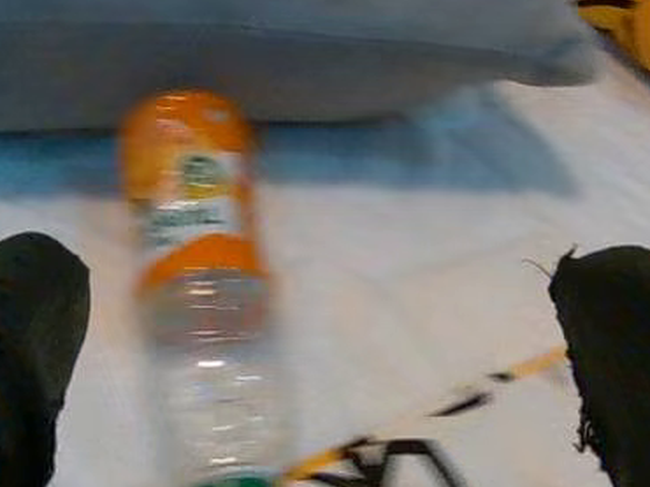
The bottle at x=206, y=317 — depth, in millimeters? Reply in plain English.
Maybe 260 mm.
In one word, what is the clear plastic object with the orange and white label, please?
Bottle
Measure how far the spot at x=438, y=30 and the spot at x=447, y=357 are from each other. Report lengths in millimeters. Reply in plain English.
132 mm
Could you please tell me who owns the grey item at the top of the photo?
I'm sorry, but I can't tell who owns it from the photo.
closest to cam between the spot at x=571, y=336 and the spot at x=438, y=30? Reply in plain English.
Going with the spot at x=571, y=336.
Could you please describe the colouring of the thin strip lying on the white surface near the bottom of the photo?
Yellow with black markings
